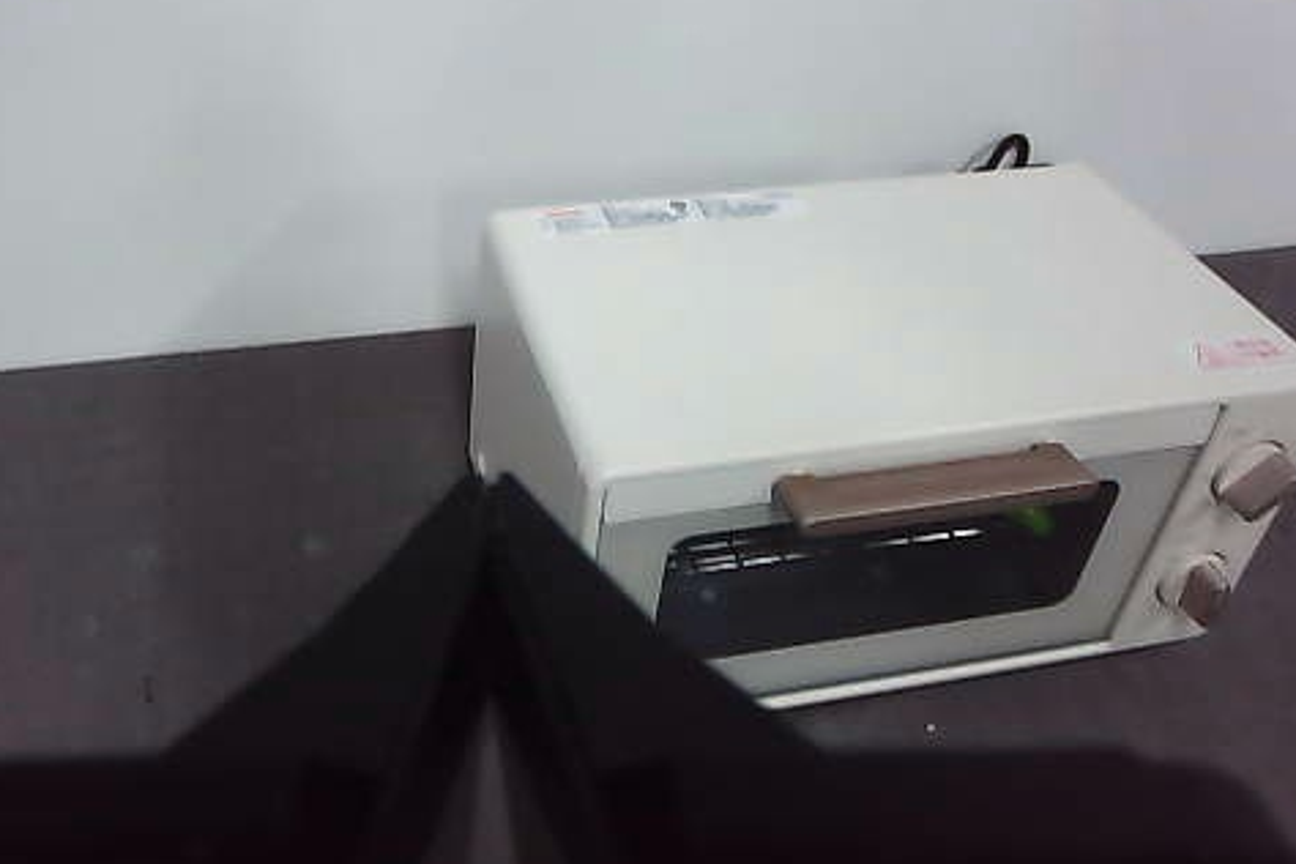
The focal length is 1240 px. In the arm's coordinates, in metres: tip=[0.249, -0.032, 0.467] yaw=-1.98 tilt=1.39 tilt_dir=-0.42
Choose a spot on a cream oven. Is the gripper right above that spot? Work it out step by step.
Cream oven: pixel (898, 430)
Spot straight below the gripper: below the image
Gap right in the image ≈ 0.184 m
Gap up in the image ≈ 0.327 m
Image right, in the arm's axes = (cos(yaw), sin(yaw)) = (cos(-1.98), sin(-1.98)) = (-0.398, -0.917)
Image up, in the arm's axes = (-sin(yaw), cos(yaw)) = (0.917, -0.398)
Move = gap right × image right + gap up × image up = 0.184 × (-0.398, -0.917) + 0.327 × (0.917, -0.398) = (0.227, -0.299) m
Target = tip + move = (0.249, -0.032) + (0.227, -0.299) = (0.476, -0.331) m
Distance to move = √(0.227² + (-0.299)²) = 0.375 m
Lined up (within 0.02 m)? 0.375 ≥ 0.02, so no
